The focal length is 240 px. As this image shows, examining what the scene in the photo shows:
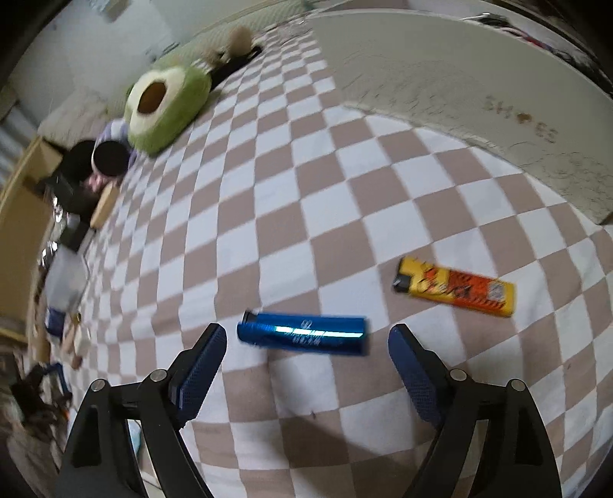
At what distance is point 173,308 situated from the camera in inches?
7.12

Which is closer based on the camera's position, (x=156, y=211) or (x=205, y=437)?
(x=205, y=437)

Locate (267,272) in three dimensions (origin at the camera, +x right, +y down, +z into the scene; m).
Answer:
(-0.029, 0.007, 0.164)

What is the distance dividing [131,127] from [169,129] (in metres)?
0.075

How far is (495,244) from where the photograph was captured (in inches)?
4.76

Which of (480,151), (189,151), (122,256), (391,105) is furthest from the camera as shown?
(189,151)

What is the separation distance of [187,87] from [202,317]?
0.333 meters

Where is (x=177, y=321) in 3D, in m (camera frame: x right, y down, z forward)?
(-0.111, 0.049, 0.174)

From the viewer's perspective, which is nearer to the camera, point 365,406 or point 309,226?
point 365,406

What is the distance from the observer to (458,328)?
0.368 feet

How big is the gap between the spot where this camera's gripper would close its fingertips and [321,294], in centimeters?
2.6

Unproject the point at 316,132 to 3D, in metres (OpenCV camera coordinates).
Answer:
(0.007, -0.129, 0.206)

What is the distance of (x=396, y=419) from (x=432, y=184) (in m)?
0.159

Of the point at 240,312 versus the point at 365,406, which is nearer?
the point at 365,406

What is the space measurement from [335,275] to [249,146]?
0.174 meters

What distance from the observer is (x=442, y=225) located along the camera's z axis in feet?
0.456

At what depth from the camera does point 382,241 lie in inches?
5.83

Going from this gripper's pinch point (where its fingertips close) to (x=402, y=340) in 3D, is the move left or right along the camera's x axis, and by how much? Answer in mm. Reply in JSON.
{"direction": "right", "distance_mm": 39}

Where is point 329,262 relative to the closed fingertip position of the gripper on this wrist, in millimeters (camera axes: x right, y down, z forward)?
(12, -37, 24)

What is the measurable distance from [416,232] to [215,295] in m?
0.152

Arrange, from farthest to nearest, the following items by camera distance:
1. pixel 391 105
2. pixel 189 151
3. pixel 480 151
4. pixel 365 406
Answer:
1. pixel 189 151
2. pixel 391 105
3. pixel 480 151
4. pixel 365 406

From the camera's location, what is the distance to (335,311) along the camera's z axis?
0.140 m

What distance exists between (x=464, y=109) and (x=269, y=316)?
8.36 inches

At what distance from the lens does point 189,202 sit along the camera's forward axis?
225 mm

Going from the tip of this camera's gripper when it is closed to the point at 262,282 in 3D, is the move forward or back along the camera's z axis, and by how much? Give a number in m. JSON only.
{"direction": "forward", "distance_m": 0.033}

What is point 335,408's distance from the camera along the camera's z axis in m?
0.118

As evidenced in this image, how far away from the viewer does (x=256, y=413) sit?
129 mm
